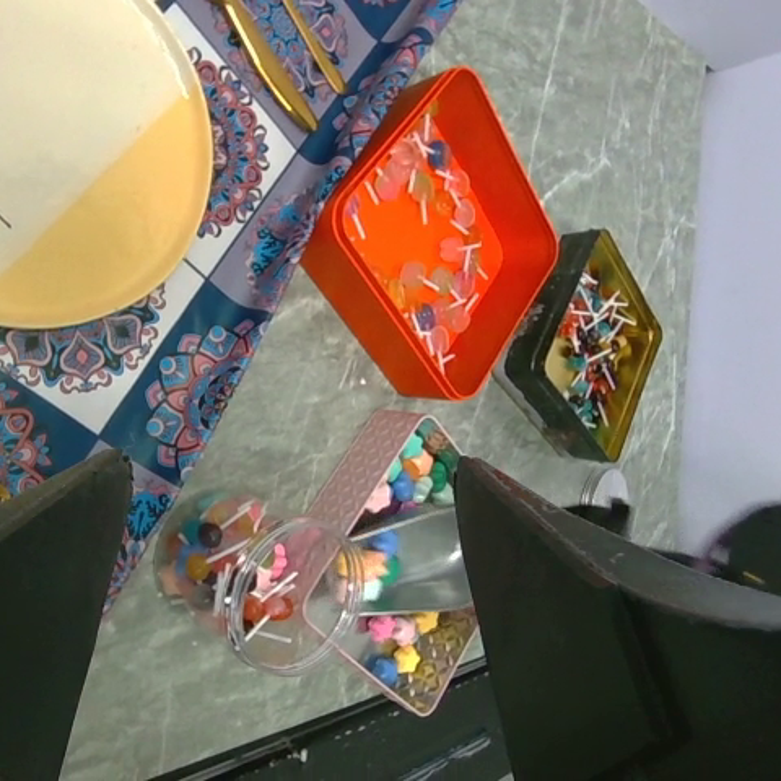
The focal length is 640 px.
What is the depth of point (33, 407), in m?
0.34
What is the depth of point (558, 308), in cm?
56.0
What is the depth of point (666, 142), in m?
0.78
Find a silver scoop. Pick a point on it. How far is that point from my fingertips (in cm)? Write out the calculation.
Where the fingertips would meet: at (291, 470), depth ~ 14.9 cm
Silver scoop: at (433, 581), depth ~ 49.4 cm
Forward = object depth - fingertip depth = 49.4 - 14.9 = 34.5 cm
Right of the fingertips ~ 9.7 cm
Down from the fingertips ~ 12.8 cm
Distance = sqrt(forward**2 + right**2 + down**2) = sqrt(34.5**2 + 9.7**2 + 12.8**2) = 38.1 cm
